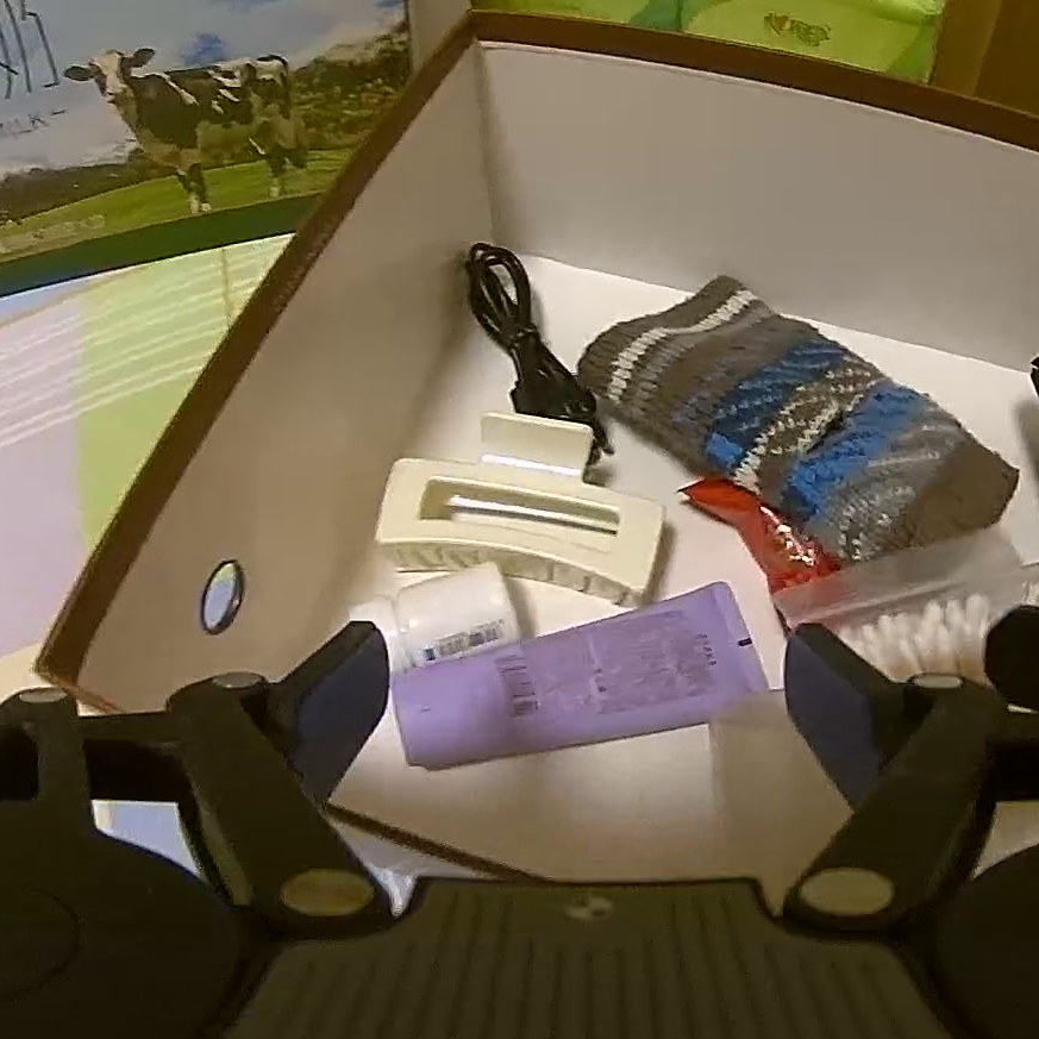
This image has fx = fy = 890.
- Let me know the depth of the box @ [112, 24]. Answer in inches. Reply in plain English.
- The camera is separated from the box @ [112, 24] by 10.8 in.
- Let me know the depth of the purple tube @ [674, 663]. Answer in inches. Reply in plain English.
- The camera is separated from the purple tube @ [674, 663] by 10.0 in.
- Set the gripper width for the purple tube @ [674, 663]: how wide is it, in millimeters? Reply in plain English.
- A grasp on the purple tube @ [674, 663] requires a jaw opening of about 33 mm.
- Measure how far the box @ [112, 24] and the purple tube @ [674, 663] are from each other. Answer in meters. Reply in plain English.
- Measured in 3D, the distance from the box @ [112, 24] to the purple tube @ [674, 663] is 0.301 m.
